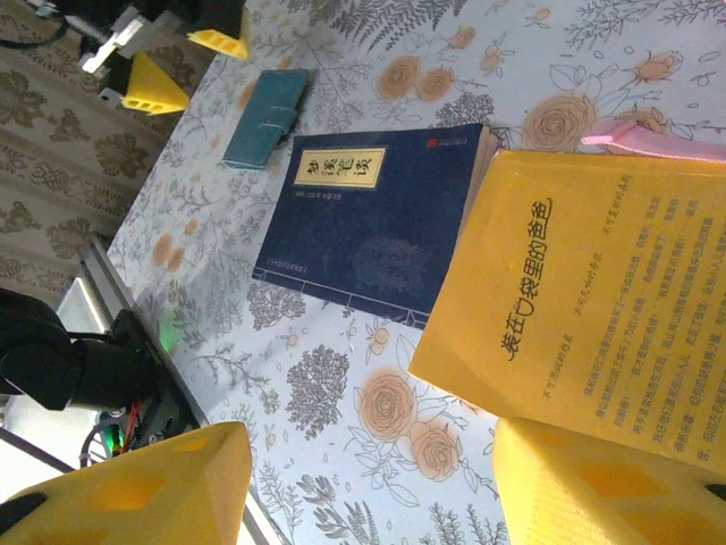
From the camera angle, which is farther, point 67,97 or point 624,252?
point 67,97

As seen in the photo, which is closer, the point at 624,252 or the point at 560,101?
the point at 624,252

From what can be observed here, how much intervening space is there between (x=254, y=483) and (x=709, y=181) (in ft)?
1.06

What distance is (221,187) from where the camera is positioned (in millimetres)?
470

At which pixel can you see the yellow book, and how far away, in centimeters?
(601, 307), 19.8 centimeters

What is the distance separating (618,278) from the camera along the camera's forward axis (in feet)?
0.65

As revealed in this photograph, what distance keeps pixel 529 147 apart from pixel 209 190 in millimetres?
350

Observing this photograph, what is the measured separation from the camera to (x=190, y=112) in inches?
22.91

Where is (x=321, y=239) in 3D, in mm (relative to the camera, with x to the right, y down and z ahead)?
(-34, -25, 334)

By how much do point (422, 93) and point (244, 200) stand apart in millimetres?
203

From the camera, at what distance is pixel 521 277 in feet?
0.74

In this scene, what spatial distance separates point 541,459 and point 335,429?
23.1 centimetres

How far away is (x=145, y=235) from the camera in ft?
1.79

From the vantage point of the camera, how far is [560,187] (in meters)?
0.23

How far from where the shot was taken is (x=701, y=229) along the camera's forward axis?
0.19 meters

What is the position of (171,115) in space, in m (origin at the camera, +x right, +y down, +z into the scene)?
(-0.291, -0.234, 0.657)

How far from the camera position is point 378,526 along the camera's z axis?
0.812 ft

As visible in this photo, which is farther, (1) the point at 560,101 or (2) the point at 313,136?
(2) the point at 313,136
